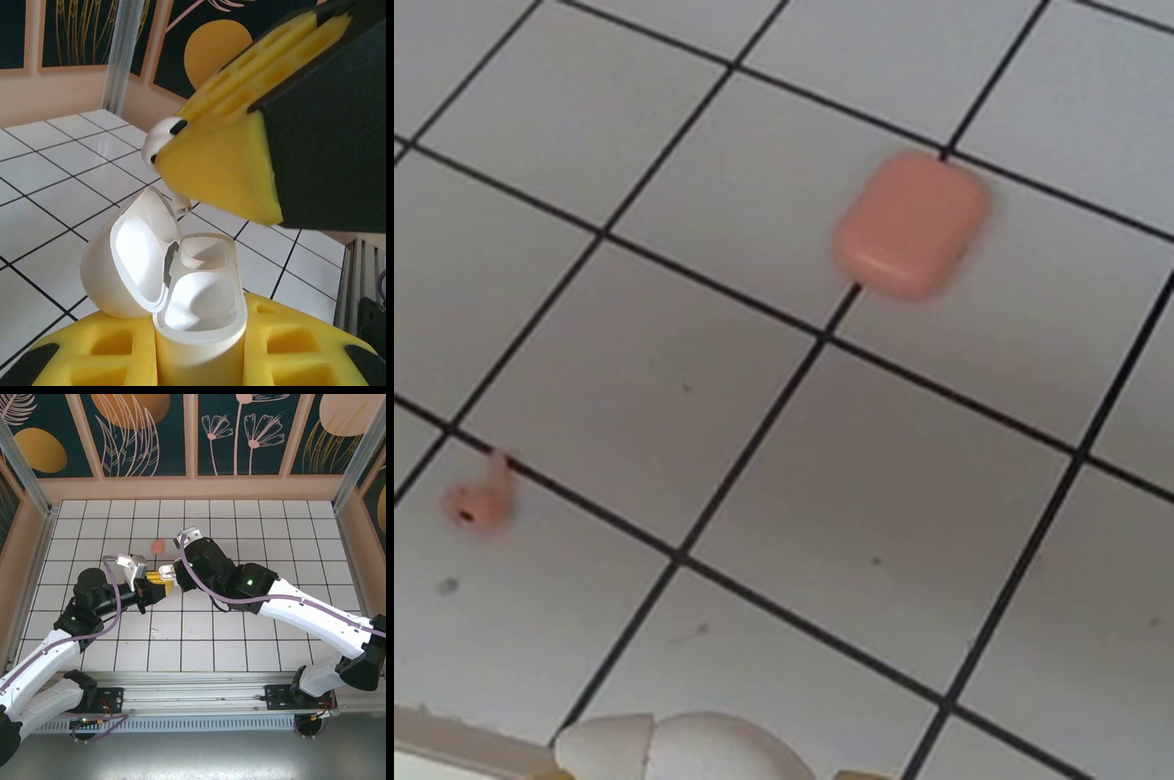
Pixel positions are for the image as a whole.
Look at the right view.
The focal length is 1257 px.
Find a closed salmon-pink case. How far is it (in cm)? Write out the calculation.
Location: (909, 223)
Edge pixels: (860, 193), (964, 260)
Apparent size = √((964 - 860)² + (260 - 193)²) = 124 px
Real size ≈ 4.6 cm
Depth = focal length × real size / apparent size = 1257 × 4.6 / 124 = 46.6 cm
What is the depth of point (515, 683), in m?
0.408
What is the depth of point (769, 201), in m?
0.495
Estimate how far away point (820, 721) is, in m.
0.392
